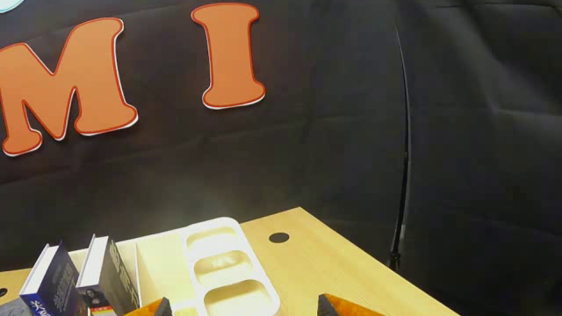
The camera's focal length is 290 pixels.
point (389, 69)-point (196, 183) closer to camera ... Point (196, 183)
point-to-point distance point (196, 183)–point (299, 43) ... 52 cm
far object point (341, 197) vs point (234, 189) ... Point (341, 197)
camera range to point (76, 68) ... 48 cm
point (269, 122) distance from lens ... 75 cm
